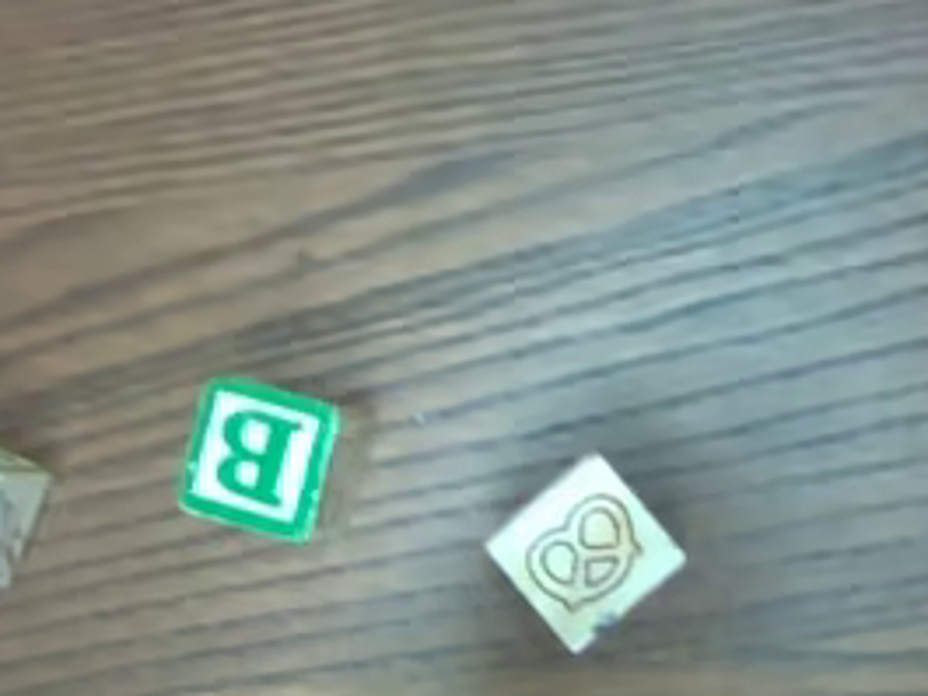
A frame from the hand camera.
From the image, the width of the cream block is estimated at 3.0 centimetres.
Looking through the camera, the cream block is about 22.8 centimetres away.
